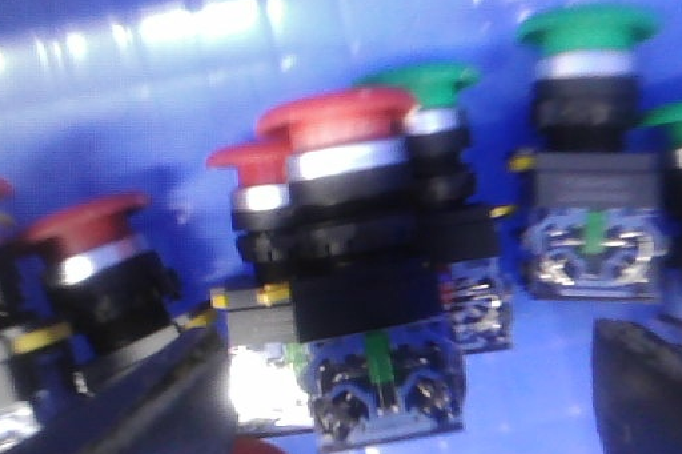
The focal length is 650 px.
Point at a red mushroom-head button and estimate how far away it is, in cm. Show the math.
Location: (353, 115)
Edge pixels: (256, 132), (416, 105)
Size in the image = sqrt((416 - 256)^2 + (132 - 105)^2) = 162 px
Real size: about 3.7 cm
Depth = focal length * real size / size in the image = 650 * 3.7 / 162 = 14.8 cm
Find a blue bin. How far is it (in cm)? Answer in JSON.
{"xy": [140, 44], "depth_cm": 19.8}
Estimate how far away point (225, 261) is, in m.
0.196
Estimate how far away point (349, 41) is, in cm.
19.9
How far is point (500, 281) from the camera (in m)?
0.172
